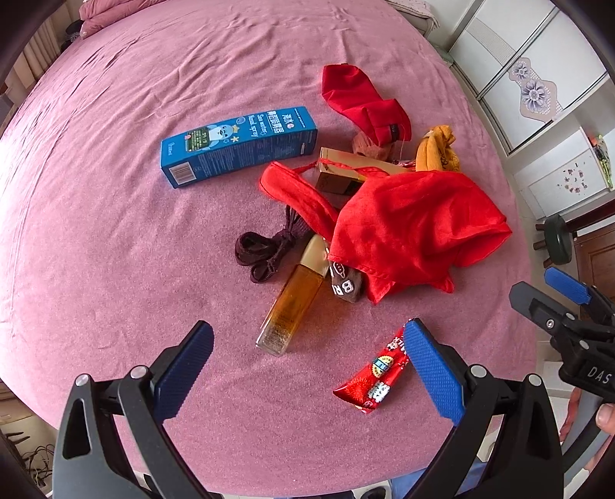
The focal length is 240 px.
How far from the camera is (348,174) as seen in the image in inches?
9.07

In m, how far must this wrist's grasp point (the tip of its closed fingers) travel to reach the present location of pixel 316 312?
0.107

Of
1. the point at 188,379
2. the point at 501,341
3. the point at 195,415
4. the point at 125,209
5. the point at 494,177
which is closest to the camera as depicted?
the point at 188,379

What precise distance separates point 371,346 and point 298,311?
0.296 feet

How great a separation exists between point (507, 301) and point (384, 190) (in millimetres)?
301

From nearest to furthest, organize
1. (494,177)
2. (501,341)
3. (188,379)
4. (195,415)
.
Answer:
(188,379)
(195,415)
(501,341)
(494,177)

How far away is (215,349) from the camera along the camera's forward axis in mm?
214

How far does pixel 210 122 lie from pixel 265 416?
372 millimetres

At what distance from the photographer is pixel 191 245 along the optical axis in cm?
23.2

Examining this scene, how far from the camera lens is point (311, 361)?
0.221 metres

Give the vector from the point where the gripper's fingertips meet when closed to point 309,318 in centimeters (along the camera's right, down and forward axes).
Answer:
(0.1, 2.8, 10.3)

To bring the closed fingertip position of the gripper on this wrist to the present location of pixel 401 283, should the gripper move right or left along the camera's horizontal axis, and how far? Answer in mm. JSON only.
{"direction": "right", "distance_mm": 87}

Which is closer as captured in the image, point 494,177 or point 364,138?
point 364,138

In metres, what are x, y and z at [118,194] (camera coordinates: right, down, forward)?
(-0.251, -0.083, 0.229)

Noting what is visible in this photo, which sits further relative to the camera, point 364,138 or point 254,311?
point 364,138

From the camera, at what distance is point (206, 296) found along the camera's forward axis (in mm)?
226

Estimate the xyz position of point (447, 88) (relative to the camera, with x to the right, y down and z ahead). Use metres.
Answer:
(0.340, -0.412, 0.390)

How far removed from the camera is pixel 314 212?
8.04 inches

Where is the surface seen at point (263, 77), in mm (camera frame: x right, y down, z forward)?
(-75, -299, 306)

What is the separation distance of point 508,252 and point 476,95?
5.605 feet

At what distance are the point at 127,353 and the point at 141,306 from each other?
0.199 ft

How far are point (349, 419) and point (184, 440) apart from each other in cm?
18.9

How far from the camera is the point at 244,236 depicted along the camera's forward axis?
21.0 centimetres

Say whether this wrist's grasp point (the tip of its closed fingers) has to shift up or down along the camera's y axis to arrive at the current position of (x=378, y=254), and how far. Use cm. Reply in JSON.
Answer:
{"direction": "up", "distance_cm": 3.7}

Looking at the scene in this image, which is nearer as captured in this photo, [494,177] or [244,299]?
[244,299]

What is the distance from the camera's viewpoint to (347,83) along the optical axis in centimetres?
29.7

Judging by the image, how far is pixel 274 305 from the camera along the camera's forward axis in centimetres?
21.1
